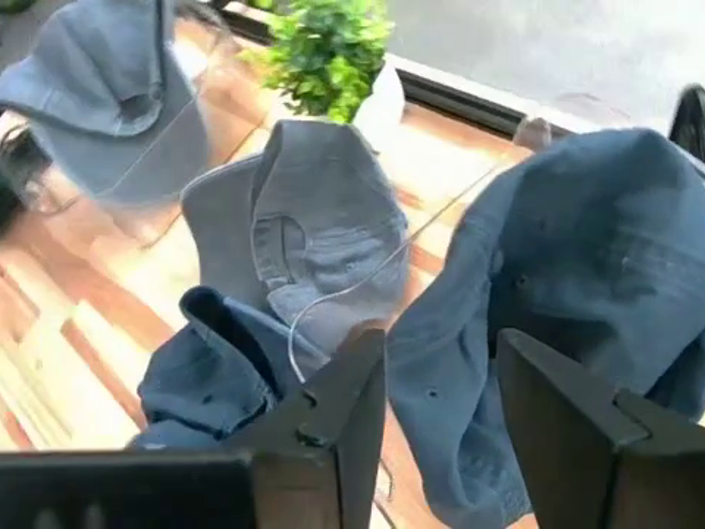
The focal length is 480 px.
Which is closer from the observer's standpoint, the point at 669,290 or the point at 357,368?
the point at 357,368

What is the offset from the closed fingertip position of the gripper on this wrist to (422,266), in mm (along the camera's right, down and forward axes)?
(39, -17, 301)

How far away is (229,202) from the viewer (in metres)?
0.459

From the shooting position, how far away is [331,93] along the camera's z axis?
377mm

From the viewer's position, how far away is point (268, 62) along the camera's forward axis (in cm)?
39.6

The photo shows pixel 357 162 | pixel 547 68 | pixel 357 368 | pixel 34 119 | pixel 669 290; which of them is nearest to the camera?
pixel 357 368

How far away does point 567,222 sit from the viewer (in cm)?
20.9

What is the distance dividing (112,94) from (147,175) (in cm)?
12.5

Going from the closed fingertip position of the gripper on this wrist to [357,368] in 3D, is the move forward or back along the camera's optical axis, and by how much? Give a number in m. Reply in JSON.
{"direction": "back", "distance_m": 0.024}

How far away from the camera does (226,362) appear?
0.406 metres

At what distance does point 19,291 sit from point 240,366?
387 mm

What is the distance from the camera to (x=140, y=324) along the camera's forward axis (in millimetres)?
518

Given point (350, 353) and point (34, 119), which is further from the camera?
point (34, 119)

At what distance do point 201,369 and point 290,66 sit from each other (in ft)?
0.855

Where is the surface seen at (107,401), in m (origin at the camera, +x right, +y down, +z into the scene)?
(-0.240, 0.136, 0.497)

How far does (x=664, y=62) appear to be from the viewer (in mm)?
1252

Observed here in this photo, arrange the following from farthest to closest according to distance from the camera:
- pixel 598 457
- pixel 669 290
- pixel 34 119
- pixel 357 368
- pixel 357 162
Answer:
pixel 34 119, pixel 357 162, pixel 669 290, pixel 357 368, pixel 598 457

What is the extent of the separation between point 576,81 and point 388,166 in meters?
1.173

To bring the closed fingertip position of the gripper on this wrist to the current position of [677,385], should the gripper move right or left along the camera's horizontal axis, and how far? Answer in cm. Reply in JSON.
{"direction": "right", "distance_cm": 12.4}

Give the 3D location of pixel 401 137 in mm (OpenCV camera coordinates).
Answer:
(50, -125, 468)

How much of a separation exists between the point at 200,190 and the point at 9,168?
384 millimetres

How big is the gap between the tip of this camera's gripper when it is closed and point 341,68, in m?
0.305

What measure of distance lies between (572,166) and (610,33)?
59.00 inches

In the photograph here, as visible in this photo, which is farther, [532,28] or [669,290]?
[532,28]

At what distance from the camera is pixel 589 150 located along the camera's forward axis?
0.196 m

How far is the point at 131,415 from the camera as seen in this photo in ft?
1.570

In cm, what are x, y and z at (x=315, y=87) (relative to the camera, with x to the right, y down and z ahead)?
(-2.8, -13.8, 37.5)
